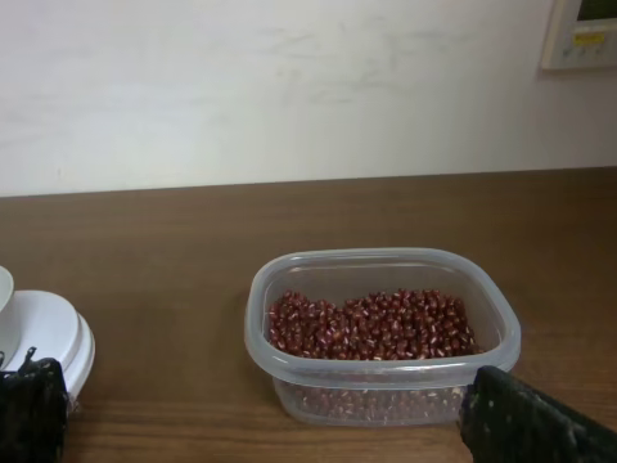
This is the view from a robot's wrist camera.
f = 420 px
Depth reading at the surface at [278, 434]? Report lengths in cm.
It's roughly 27.0 cm from the lens.
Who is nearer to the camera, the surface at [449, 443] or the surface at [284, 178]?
the surface at [449, 443]
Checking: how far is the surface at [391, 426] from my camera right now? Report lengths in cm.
It's 27.1 cm away.
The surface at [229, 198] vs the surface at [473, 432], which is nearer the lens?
The surface at [473, 432] is closer.
